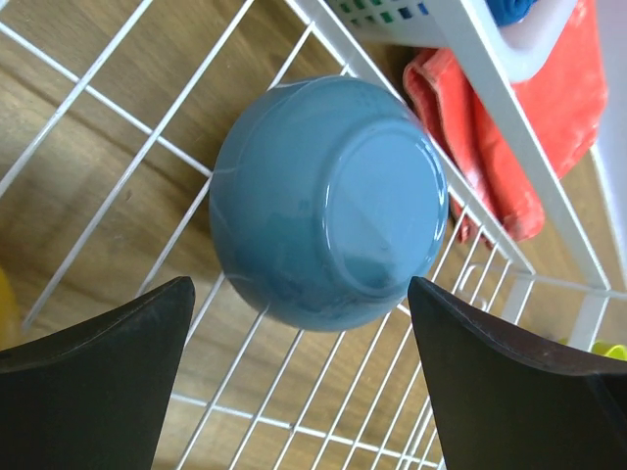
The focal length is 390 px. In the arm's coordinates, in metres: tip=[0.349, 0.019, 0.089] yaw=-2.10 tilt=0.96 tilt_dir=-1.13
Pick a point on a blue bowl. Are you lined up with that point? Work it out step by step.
Blue bowl: pixel (329, 201)
Spot straight below the gripper: (299, 287)
Error right in the image ≈ 0.001 m
Error up in the image ≈ 0.034 m
Image right, in the arm's axes = (cos(yaw), sin(yaw)) = (cos(-2.10), sin(-2.10)) = (-0.505, -0.863)
Image up, in the arm's axes = (-sin(yaw), cos(yaw)) = (0.863, -0.505)
Move = error right × image right + error up × image up = 0.001 × (-0.505, -0.863) + 0.034 × (0.863, -0.505) = (0.029, -0.018) m
New position = tip + move = (0.349, 0.019) + (0.029, -0.018) = (0.378, 0.001) m
Distance to move = √(0.029² + (-0.018)²) = 0.034 m
Lined up (within 0.02 m)? 0.034 ≥ 0.02, so no
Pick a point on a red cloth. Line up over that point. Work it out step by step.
Red cloth: pixel (562, 100)
Spot straight below the gripper: (299, 287)
Error right in the image ≈ 0.324 m
Error up in the image ≈ 0.120 m
Image right, in the arm's axes = (cos(yaw), sin(yaw)) = (cos(-2.10), sin(-2.10)) = (-0.505, -0.863)
Image up, in the arm's axes = (-sin(yaw), cos(yaw)) = (0.863, -0.505)
Move = error right × image right + error up × image up = 0.324 × (-0.505, -0.863) + 0.120 × (0.863, -0.505) = (-0.060, -0.340) m
New position = tip + move = (0.349, 0.019) + (-0.060, -0.340) = (0.289, -0.321) m
Distance to move = √((-0.060)² + (-0.340)²) = 0.345 m
Lined up before the move (within 0.02 m)? 0.345 ≥ 0.02, so no
